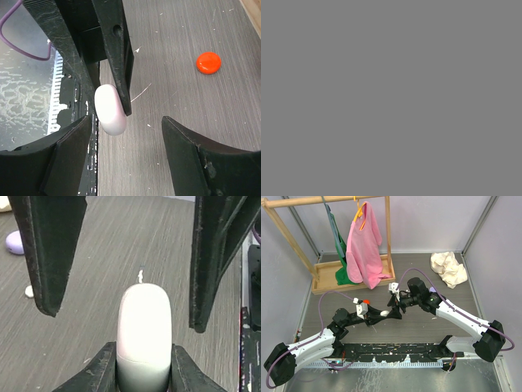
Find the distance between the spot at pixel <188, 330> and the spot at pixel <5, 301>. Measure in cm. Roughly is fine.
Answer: approx 25 centimeters
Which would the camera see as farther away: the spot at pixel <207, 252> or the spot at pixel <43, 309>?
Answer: My answer is the spot at pixel <43, 309>.
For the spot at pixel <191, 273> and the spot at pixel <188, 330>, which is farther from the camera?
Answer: The spot at pixel <188, 330>, by depth.
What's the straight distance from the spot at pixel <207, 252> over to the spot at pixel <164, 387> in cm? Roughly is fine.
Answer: 5 centimeters
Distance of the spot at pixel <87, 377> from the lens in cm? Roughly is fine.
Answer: Maybe 10 centimeters.
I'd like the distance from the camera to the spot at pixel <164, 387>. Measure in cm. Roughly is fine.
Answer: Around 12 centimeters.
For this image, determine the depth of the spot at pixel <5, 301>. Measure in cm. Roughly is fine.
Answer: 45 centimeters, roughly.
